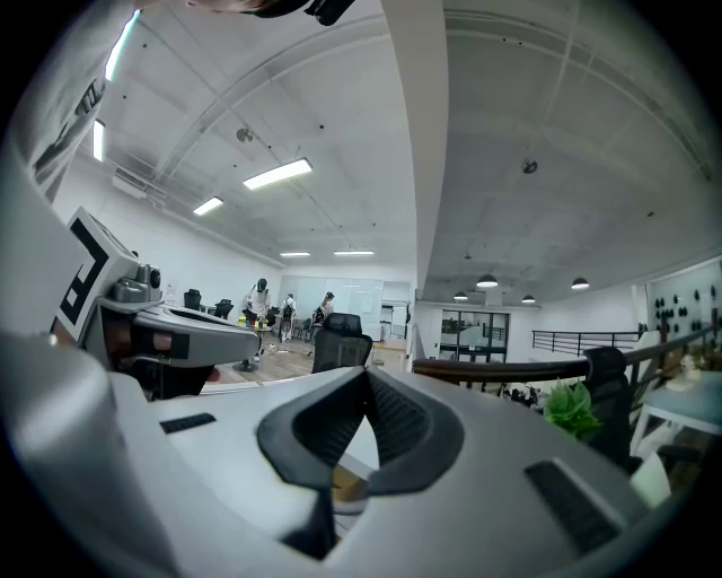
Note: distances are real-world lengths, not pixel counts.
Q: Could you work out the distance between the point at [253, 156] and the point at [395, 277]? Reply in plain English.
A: Taking depth into account, the point at [253, 156] and the point at [395, 277] are 15.5 feet apart.
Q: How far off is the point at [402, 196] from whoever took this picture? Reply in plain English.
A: In camera coordinates, the point at [402, 196] has a depth of 10.7 feet.
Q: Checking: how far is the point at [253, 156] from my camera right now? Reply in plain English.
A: The point at [253, 156] lies at roughly 7.5 feet from the camera.
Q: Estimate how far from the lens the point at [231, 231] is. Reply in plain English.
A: The point at [231, 231] is at a depth of 14.0 feet.
